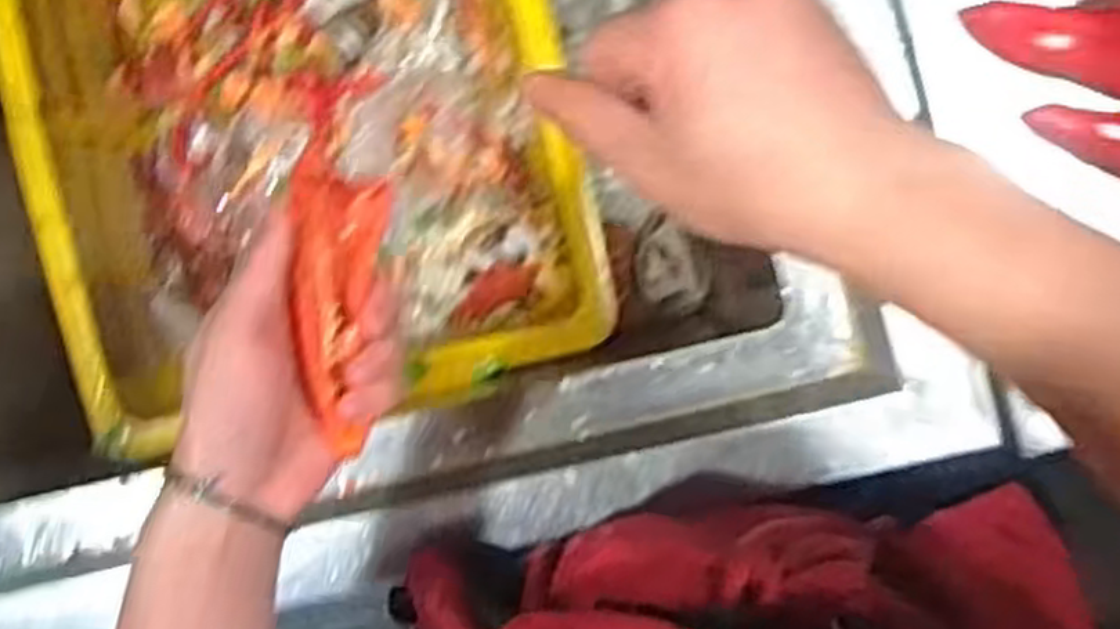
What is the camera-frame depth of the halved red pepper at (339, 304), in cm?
43.1
